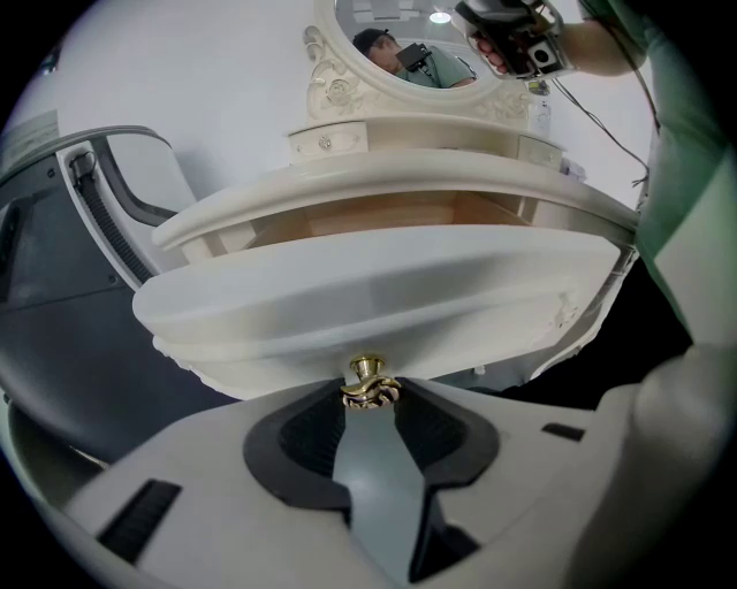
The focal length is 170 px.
| depth at point [409, 292] | 8.7 centimetres. |
| the dressing table at pixel [403, 185] depth estimate | 11.8 centimetres. |
| sensor-to-point [518, 214] distance | 16.8 centimetres. |
| true distance point [508, 390] to point [367, 145] | 88.1 centimetres. |
| the small gold knob at pixel [369, 372] observed depth | 10.4 centimetres. |
| proximity winner point [367, 145] vs the drawer at pixel [380, 299] | The drawer at pixel [380, 299]. |
| depth at point [416, 397] | 8.6 centimetres. |
